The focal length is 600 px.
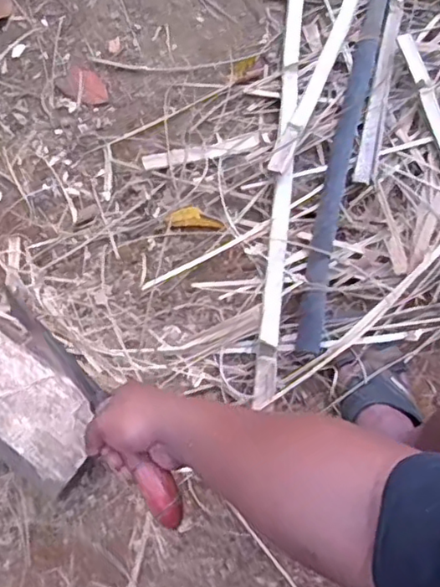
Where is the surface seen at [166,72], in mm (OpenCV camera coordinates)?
(-90, -376, 978)

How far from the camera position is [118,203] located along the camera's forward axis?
0.92m

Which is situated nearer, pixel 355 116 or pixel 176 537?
pixel 176 537

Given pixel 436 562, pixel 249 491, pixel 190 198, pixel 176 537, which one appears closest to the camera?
pixel 436 562

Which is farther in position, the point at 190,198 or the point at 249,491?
the point at 190,198

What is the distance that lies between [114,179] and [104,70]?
21.8 centimetres

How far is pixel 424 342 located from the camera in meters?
0.81

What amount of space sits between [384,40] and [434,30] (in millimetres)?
110

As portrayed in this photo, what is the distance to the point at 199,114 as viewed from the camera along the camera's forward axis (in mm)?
957

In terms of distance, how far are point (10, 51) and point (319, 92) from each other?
21.20 inches

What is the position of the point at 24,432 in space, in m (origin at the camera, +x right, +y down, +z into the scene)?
(-0.221, 0.152, 0.719)

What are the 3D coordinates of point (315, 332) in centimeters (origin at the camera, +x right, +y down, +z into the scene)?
(13.1, 4.8, 82.2)

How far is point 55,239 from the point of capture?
901 mm

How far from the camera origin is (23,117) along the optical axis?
38.37 inches

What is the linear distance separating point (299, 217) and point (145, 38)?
428 mm

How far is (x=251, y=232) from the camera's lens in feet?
2.94

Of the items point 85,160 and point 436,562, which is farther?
point 85,160

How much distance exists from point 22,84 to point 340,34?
0.55m

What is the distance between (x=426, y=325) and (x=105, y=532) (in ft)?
1.60

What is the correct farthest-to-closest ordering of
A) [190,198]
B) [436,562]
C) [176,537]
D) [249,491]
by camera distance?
[190,198] > [176,537] > [249,491] > [436,562]

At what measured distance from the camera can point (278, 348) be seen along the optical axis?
0.83m

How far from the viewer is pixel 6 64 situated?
1.01m

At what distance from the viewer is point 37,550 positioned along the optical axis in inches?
31.32
